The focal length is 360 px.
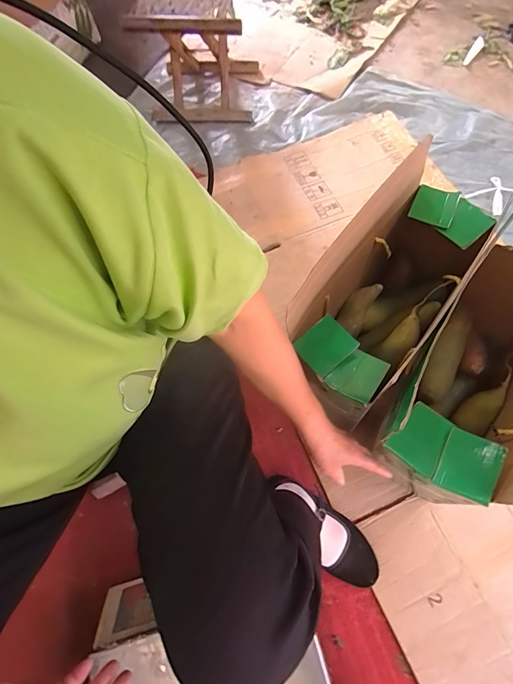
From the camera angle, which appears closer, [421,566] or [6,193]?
[6,193]

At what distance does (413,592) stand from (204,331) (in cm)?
58.5

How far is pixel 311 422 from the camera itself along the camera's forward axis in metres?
0.447

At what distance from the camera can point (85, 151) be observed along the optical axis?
167 millimetres

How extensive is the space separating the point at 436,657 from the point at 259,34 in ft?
5.921

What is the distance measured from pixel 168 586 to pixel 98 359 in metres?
0.214

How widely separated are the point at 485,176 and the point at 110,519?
1.200 metres

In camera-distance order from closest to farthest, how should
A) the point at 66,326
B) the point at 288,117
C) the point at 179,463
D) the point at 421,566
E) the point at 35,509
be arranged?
1. the point at 66,326
2. the point at 179,463
3. the point at 35,509
4. the point at 421,566
5. the point at 288,117

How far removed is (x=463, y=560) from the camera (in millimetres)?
589

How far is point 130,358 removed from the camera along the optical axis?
0.803 feet

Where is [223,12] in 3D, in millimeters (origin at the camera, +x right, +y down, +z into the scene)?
(-78, -813, 942)

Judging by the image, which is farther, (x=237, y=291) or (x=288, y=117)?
(x=288, y=117)

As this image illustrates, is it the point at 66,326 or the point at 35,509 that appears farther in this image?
the point at 35,509

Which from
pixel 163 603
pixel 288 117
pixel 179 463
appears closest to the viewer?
pixel 163 603

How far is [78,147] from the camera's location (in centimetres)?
16.4

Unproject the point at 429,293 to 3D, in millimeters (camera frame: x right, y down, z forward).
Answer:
(312, -85, 636)

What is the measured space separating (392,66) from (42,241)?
1.402 m

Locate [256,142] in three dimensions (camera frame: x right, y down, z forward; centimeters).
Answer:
(0.4, -57.2, 107.1)

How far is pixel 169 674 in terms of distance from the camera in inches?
19.78

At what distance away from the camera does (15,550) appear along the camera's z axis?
1.331 feet

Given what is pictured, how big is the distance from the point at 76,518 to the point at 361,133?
1.171 meters

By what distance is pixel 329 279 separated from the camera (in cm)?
51.6

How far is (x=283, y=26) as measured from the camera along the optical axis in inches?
53.19
